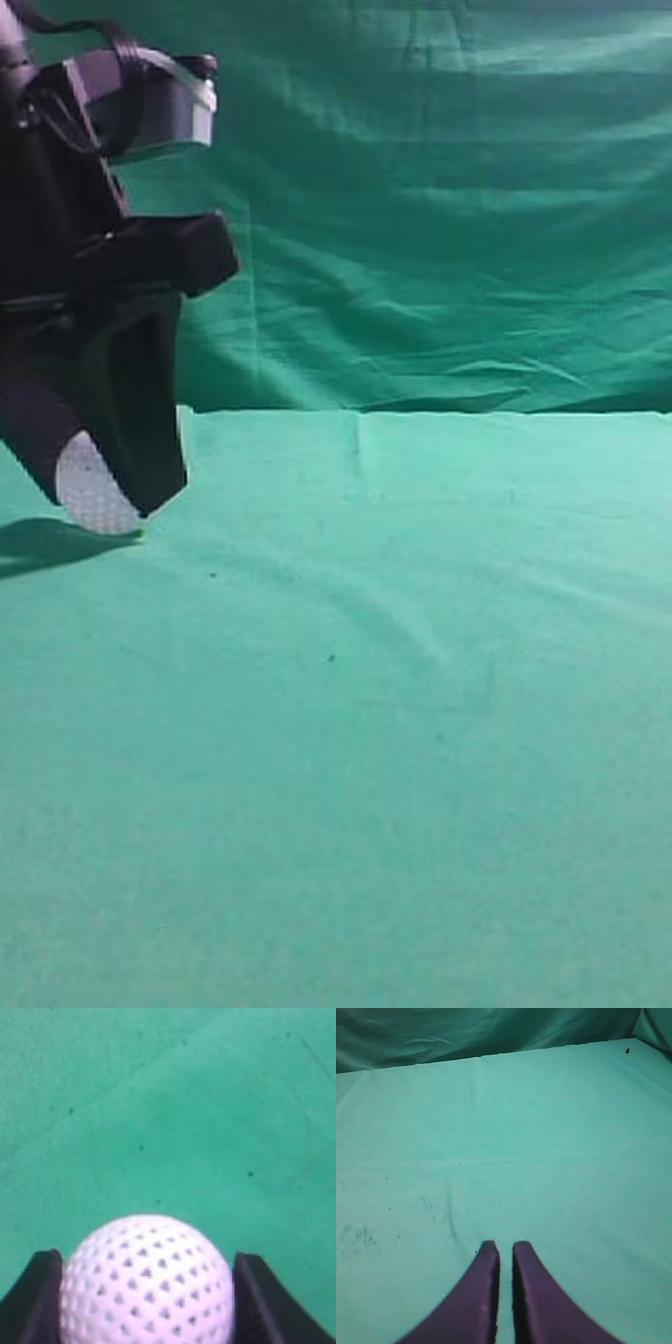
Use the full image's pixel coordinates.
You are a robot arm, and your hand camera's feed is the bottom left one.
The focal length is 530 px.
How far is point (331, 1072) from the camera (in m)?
0.147
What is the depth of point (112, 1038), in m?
0.143
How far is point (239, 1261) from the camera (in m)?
0.114
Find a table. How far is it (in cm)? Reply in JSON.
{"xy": [121, 1046], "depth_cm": 14.3}
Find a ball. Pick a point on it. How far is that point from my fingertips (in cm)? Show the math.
Where the fingertips would meet: pixel (151, 1297), depth ≈ 12.0 cm
Ball: pixel (147, 1311), depth ≈ 9.7 cm
Ahead = object depth - fingertip depth = 9.7 - 12.0 = -2.3 cm
Right of the fingertips ≈ -0.1 cm
Down from the fingertips ≈ -0.4 cm
Distance = √(ahead² + right² + down²) = √((-2.3)² + (-0.1)² + (-0.4)²) = 2.3 cm
